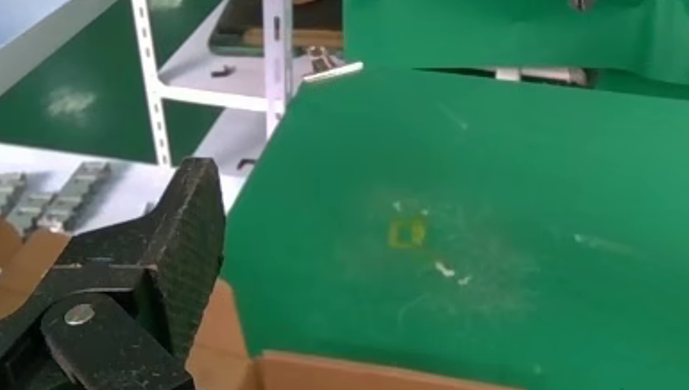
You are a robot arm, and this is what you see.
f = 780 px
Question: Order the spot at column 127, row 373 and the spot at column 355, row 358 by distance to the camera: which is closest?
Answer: Pretty sure it's the spot at column 127, row 373.

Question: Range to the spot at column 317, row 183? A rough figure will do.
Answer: About 29 inches.

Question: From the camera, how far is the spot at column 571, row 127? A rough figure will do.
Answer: It's roughly 31 inches from the lens.

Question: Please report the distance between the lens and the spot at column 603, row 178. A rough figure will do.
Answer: The spot at column 603, row 178 sits about 29 inches away.

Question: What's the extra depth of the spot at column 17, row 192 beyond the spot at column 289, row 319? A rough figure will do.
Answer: Depth difference is 8 inches.

